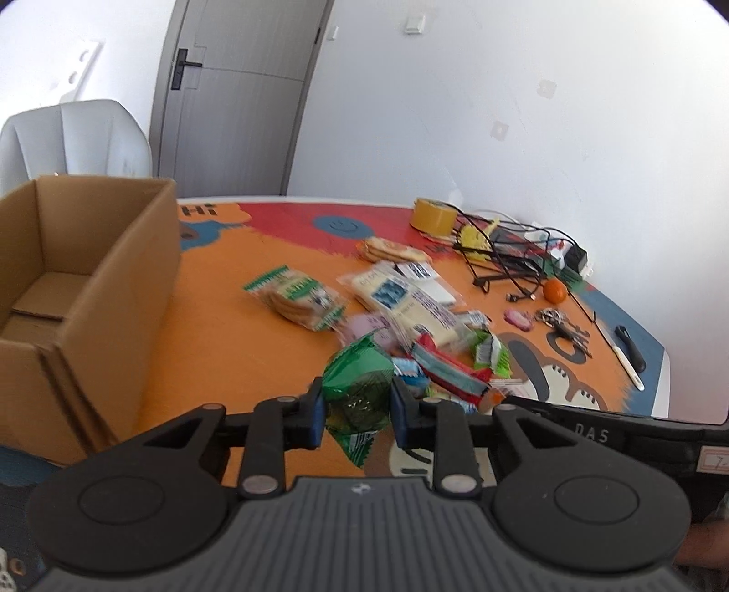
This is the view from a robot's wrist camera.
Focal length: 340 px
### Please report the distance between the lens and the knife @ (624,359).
The depth is 0.385 m.

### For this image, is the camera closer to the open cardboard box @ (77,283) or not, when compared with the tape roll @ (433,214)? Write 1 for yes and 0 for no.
1

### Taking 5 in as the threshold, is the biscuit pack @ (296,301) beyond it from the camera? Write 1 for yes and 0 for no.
1

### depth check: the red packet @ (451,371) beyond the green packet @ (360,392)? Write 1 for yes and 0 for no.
1

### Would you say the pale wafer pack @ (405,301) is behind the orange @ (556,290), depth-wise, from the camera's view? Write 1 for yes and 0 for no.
0

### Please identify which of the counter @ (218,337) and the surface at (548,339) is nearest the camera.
The counter @ (218,337).

